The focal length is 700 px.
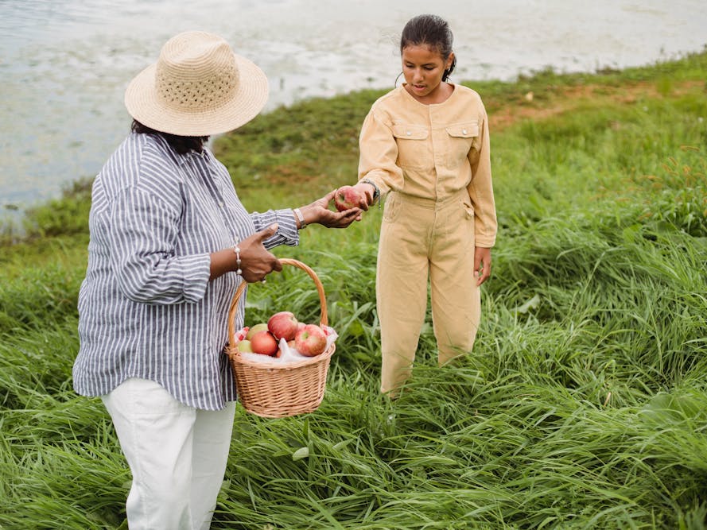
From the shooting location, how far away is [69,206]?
654 centimetres

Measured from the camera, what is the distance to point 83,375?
204 centimetres

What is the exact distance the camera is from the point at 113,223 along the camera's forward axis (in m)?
1.83

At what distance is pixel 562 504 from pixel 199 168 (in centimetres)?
152

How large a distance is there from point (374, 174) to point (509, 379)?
1.08m

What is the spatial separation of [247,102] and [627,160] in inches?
165

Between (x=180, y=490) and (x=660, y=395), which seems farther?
(x=660, y=395)

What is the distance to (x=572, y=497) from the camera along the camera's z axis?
223 centimetres

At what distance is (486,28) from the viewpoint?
10.3 meters

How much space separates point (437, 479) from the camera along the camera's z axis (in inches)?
95.8

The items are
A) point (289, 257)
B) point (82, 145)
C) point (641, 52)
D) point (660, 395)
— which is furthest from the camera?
point (641, 52)

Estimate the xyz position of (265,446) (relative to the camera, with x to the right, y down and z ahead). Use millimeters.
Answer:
(-339, 699, 2696)

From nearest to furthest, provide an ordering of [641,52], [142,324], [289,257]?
[142,324] → [289,257] → [641,52]

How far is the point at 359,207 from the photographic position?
2.43 meters

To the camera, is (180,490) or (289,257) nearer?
(180,490)

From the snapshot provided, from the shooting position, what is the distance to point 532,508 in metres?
2.24

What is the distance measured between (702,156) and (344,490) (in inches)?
146

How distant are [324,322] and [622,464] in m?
1.08

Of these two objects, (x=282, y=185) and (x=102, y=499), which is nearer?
(x=102, y=499)

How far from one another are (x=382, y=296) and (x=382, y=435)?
564 millimetres

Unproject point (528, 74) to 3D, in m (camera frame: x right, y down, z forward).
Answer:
(2.53, -2.76, 10.20)

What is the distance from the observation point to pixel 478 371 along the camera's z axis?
283cm

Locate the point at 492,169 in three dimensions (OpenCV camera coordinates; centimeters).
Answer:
(118, -81, 600)
